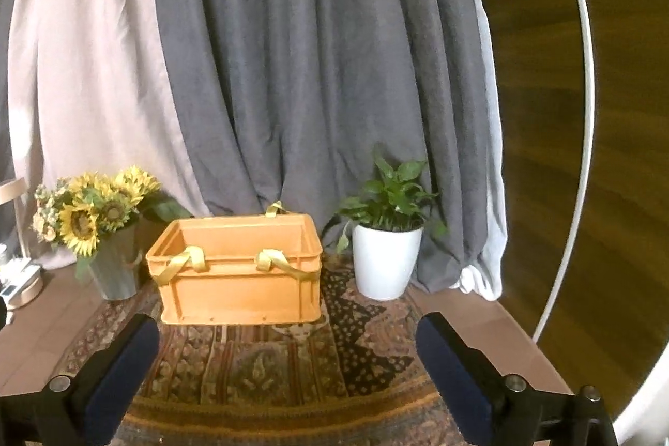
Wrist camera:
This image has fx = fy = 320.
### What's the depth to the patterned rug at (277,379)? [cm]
43.0

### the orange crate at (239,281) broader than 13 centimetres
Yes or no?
yes

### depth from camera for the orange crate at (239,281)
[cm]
52.0

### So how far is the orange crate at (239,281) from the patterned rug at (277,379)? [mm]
174

